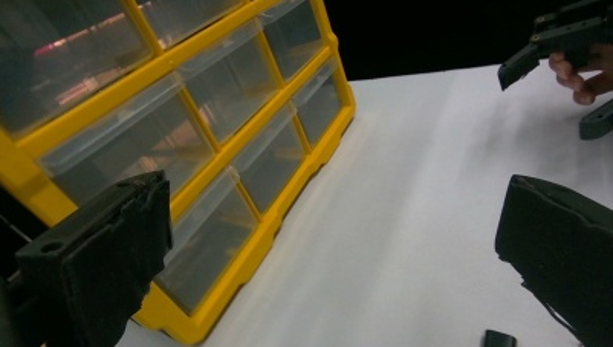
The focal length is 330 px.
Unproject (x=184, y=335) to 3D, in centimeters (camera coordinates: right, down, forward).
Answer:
(-10.2, 13.5, 27.4)

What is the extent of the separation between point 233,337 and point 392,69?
56.8 centimetres

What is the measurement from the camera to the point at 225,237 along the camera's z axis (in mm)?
319

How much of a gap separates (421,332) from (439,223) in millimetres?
107

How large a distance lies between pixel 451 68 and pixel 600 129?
40.2cm

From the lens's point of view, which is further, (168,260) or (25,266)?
(168,260)

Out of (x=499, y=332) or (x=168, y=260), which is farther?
(x=168, y=260)

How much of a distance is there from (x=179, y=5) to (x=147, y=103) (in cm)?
9.5

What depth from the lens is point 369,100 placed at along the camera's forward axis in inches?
21.71

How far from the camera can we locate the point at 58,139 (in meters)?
0.197

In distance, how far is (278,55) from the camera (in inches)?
14.91

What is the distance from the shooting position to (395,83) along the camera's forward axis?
568 millimetres

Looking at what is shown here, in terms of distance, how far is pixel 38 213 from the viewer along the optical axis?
0.635 feet

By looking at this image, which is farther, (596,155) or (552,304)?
(596,155)

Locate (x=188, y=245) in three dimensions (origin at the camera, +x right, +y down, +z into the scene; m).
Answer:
(-0.101, 0.061, 0.282)

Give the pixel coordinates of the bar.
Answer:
(497, 343)

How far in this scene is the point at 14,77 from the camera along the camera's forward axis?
186 millimetres

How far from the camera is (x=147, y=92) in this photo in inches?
9.43
